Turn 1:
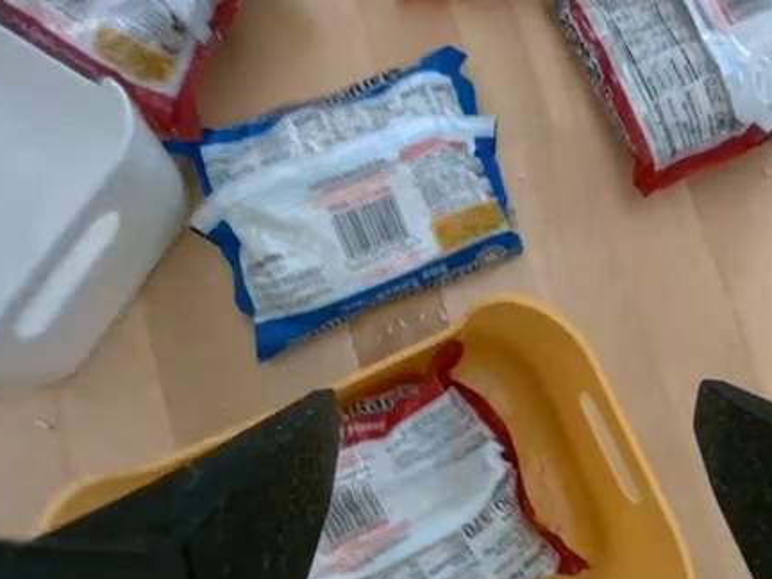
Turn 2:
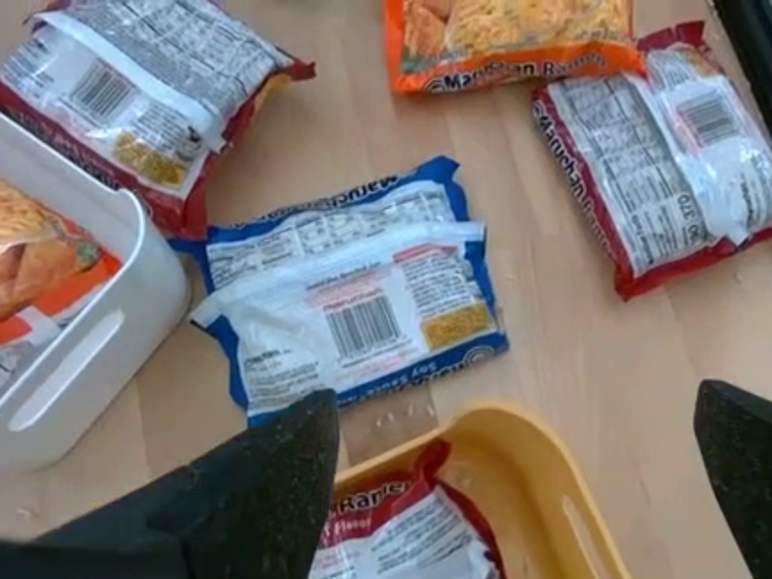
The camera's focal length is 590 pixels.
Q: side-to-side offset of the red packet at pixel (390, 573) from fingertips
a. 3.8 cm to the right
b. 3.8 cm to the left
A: b. 3.8 cm to the left
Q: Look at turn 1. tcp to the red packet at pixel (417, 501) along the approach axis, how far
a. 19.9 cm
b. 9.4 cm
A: b. 9.4 cm
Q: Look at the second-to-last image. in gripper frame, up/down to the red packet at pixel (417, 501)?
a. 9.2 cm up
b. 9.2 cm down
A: b. 9.2 cm down
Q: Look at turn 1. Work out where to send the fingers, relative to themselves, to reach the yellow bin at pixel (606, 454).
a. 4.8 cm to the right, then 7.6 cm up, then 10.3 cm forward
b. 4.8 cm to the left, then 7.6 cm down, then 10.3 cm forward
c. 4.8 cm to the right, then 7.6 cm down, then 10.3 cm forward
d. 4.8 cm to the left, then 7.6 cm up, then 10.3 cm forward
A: c. 4.8 cm to the right, then 7.6 cm down, then 10.3 cm forward
